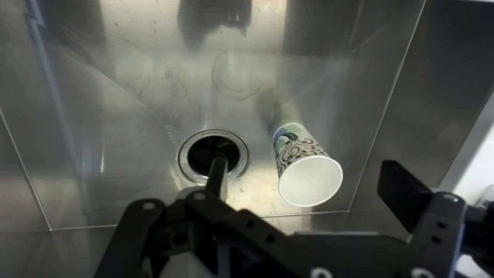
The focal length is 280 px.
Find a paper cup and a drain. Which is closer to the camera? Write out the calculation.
Paper cup: at (309, 171), depth ≈ 37.3 cm
Drain: at (211, 144), depth ≈ 49.7 cm
Compare the depths: 37.3 < 49.7
Closer to the camera: paper cup
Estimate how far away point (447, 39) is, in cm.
36.2
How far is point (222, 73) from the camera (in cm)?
39.6
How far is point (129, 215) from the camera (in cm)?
10.1
